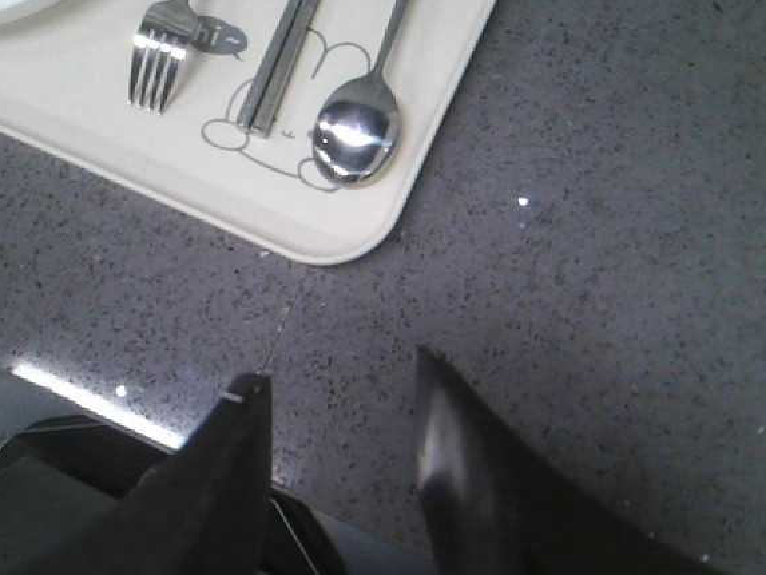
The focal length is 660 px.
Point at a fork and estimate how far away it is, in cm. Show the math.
Pixel: (170, 26)
Opposite edges: (149, 6), (198, 28)
Apparent span = √((198 - 149)² + (28 - 6)²) = 54 px
True span ≈ 2.3 cm
Distance from the camera = focal length · true span / apparent span = 660 · 2.3 / 54 = 28.1 cm
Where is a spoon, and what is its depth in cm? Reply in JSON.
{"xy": [357, 126], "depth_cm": 28.5}
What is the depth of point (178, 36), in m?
0.299
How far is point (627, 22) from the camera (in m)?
0.305
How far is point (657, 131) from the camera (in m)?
0.289
